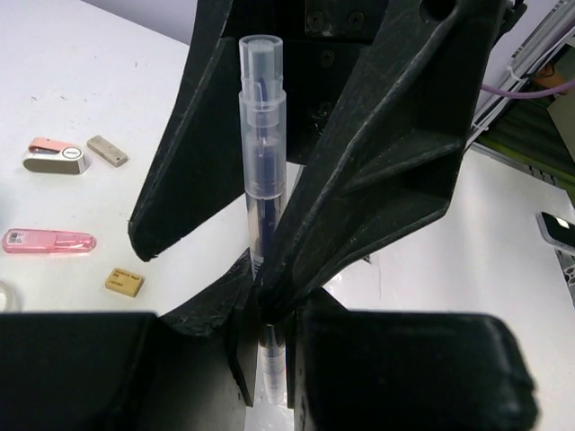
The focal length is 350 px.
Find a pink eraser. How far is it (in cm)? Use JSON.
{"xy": [49, 241], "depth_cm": 38.0}
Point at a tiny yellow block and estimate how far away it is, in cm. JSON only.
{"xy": [124, 281], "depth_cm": 37.9}
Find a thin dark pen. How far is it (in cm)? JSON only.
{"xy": [265, 160], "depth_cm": 8.7}
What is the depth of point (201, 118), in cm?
10.6
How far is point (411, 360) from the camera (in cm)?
3.1
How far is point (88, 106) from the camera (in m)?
0.525
